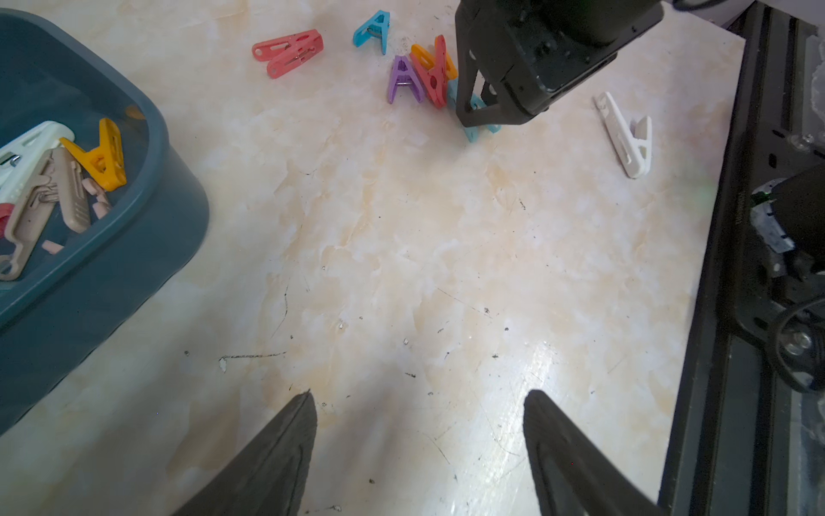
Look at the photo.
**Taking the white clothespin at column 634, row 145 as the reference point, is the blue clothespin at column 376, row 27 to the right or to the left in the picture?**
left

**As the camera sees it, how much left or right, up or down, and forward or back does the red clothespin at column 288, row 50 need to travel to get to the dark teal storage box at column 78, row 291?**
left by 3.9 centimeters, down by 16.8 centimeters and back by 11.4 centimeters

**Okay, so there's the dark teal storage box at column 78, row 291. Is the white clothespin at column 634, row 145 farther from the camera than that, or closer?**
farther

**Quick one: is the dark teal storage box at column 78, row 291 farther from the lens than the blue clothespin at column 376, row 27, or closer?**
closer

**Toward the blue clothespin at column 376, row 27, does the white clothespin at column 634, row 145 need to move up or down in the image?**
up

